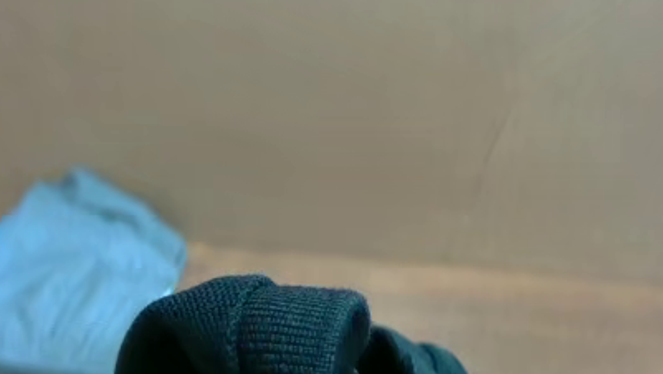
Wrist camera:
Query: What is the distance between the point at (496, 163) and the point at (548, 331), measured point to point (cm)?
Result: 30.1
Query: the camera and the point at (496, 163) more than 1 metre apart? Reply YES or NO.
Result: NO.
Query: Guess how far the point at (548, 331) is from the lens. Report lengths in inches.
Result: 35.6
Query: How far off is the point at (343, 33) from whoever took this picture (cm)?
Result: 72.0
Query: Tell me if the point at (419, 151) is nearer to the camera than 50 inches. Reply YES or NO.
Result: YES.
